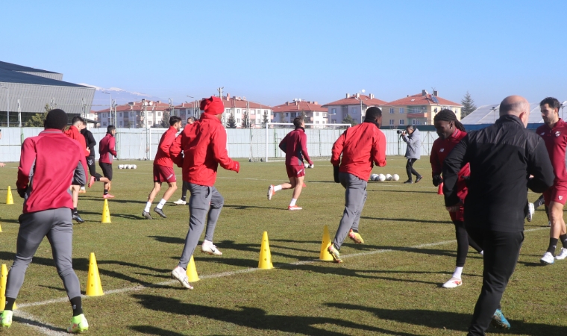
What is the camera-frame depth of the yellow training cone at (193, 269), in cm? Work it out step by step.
Edges: (191, 255), (198, 281)
True size across the line of sight ≈ 30.0 cm
Size in the image = √((198 − 191)² + (281 − 255)²) = 27 px
Focal length ≈ 630 px
Distance from the camera = focal length × true size / size in the image = 630 × 30.0 / 27 = 700.0 cm
